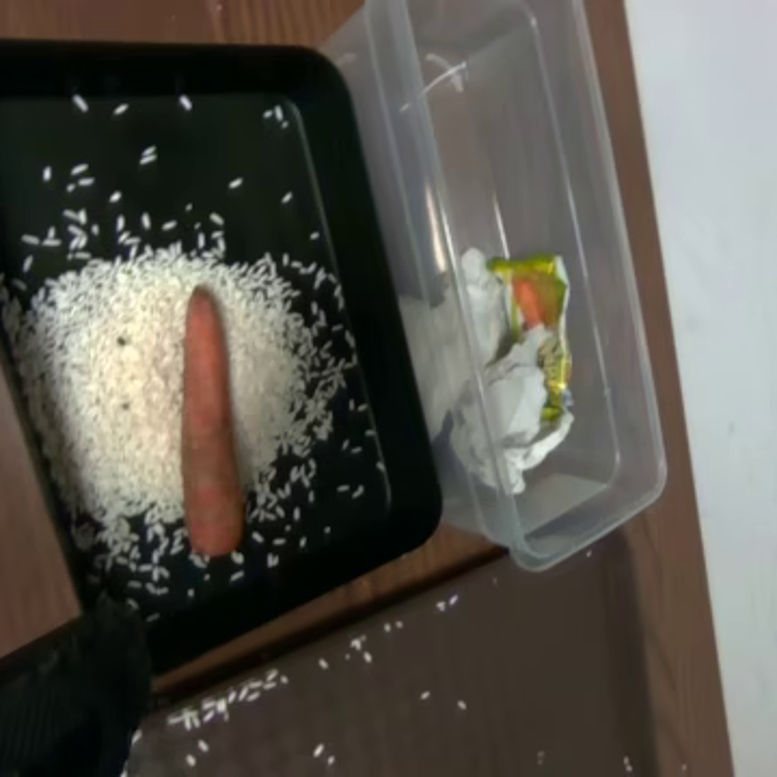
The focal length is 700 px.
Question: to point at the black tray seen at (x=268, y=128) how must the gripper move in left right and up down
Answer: 4.3 inches left and 1.3 inches up.

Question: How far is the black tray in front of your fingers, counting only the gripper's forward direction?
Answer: Around 12.9 inches to go.

